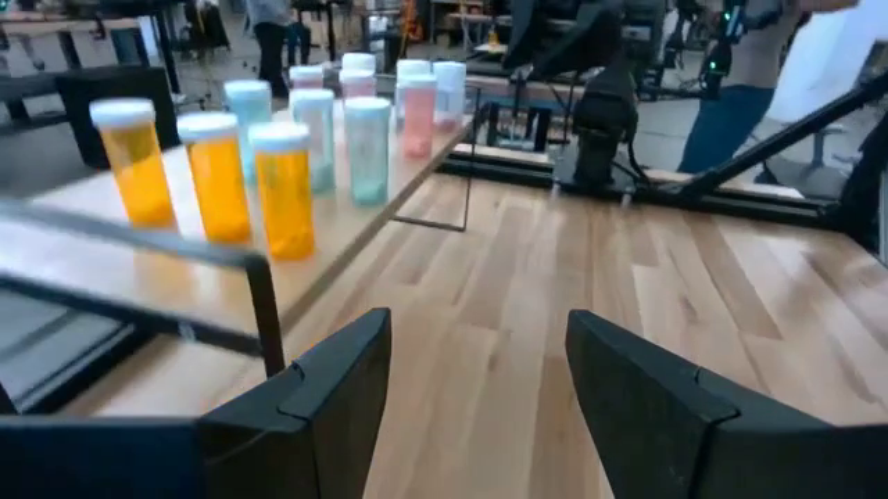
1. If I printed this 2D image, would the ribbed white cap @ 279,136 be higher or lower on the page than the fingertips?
higher
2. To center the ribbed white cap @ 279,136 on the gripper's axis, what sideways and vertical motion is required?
left: 8.5 cm, then up: 3.6 cm
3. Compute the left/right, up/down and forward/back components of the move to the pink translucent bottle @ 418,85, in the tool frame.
left: 3.3 cm, then up: 5.9 cm, then forward: 27.6 cm
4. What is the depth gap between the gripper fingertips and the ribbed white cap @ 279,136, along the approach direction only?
10.8 cm
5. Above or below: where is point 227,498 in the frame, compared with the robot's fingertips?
below
